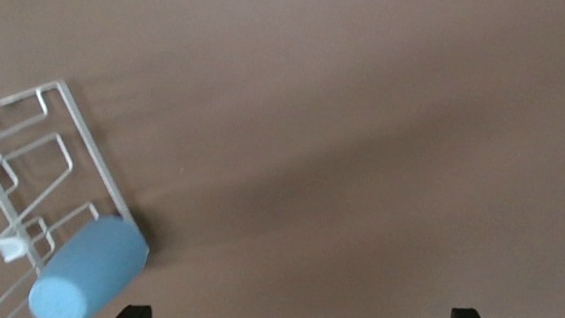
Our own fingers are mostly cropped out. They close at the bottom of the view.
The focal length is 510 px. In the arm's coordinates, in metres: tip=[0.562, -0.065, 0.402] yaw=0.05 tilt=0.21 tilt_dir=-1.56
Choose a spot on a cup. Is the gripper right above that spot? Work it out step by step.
Cup: at (89, 273)
Spot straight below the gripper: (328, 75)
Error right in the image ≈ -0.230 m
Error up in the image ≈ -0.164 m
Image right, in the arm's axes = (cos(yaw), sin(yaw)) = (cos(0.05), sin(0.05)) = (0.999, 0.050)
Image up, in the arm's axes = (-sin(yaw), cos(yaw)) = (-0.050, 0.999)
Move = error right × image right + error up × image up = -0.230 × (0.999, 0.050) + (-0.164) × (-0.050, 0.999) = (-0.222, -0.175) m
New position = tip + move = (0.562, -0.065) + (-0.222, -0.175) = (0.340, -0.240) m
Distance to move = √((-0.222)² + (-0.175)²) = 0.283 m
Lined up (within 0.02 m)? 0.283 ≥ 0.02, so no
